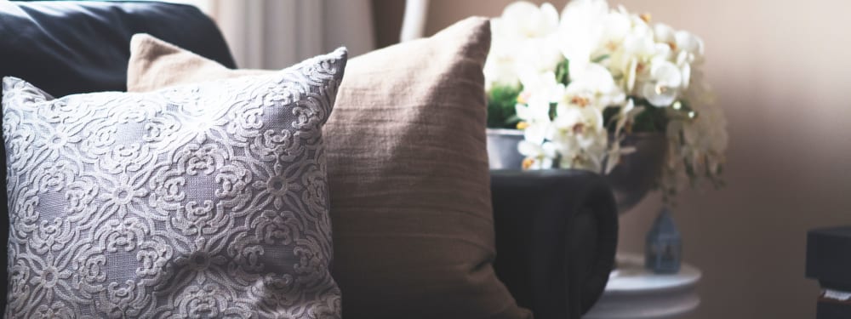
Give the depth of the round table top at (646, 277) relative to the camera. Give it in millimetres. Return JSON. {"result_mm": 3196}
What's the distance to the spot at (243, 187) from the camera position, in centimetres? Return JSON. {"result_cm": 237.8}
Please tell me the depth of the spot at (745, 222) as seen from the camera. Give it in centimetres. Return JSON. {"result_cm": 371.5}
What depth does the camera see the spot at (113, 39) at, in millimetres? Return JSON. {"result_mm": 2954}
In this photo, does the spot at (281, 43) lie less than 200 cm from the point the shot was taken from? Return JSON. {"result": false}
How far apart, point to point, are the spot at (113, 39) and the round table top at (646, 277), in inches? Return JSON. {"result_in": 49.3}
